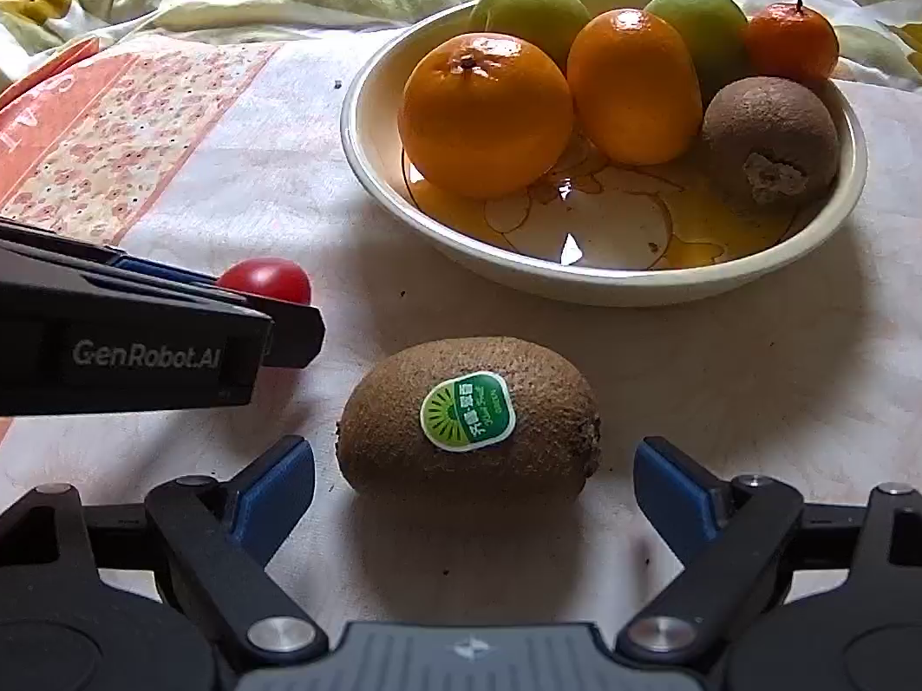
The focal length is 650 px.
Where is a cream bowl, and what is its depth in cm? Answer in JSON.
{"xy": [375, 94], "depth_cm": 25.0}
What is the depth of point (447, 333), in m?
0.206
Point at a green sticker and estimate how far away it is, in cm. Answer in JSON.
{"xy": [467, 412], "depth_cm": 14.4}
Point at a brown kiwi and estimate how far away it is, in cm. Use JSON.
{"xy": [384, 451], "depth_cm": 14.7}
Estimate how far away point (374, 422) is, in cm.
15.1
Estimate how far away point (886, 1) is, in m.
0.735
